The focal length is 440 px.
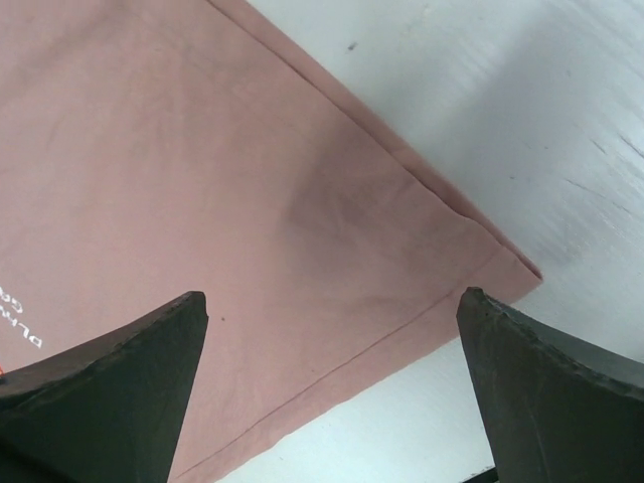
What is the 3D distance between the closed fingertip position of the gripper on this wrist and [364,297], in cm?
6.5

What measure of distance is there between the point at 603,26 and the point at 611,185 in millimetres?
53

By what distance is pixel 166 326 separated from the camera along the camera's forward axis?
11.4cm

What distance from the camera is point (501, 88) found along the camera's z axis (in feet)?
0.50

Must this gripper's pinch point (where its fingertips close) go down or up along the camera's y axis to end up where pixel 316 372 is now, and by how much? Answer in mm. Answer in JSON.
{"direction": "down", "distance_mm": 56}

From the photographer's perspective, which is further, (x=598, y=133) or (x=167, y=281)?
(x=167, y=281)

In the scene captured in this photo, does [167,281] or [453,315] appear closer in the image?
[453,315]

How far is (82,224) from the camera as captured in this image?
27.7cm

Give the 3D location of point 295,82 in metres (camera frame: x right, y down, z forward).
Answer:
(-0.011, -0.068, 0.183)

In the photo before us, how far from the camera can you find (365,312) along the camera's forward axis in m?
0.21

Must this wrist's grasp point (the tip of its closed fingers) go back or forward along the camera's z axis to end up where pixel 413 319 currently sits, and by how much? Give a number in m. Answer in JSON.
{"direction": "forward", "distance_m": 0.056}

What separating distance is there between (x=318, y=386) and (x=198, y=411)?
0.358ft

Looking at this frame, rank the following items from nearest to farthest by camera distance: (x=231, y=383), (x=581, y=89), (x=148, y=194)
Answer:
1. (x=581, y=89)
2. (x=148, y=194)
3. (x=231, y=383)

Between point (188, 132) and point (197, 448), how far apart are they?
23.9 cm

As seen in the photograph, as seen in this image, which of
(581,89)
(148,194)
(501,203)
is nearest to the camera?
(581,89)

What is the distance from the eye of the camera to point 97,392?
0.08 m

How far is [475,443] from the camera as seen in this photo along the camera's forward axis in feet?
0.72

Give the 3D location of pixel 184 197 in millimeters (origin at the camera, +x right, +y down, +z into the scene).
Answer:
(-74, -24, 233)

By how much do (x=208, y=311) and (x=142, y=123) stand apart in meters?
0.11

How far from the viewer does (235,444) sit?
301mm

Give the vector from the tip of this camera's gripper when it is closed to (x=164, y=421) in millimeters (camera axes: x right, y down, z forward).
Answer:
(-43, 29, -37)

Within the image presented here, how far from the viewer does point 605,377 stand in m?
0.07

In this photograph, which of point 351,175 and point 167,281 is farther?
point 167,281

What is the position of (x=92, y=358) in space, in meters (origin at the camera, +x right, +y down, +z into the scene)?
(-0.046, 0.023, 0.087)

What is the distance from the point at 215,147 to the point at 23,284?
22.9 cm

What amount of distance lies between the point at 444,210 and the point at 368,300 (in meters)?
0.06

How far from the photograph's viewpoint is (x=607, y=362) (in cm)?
8.0
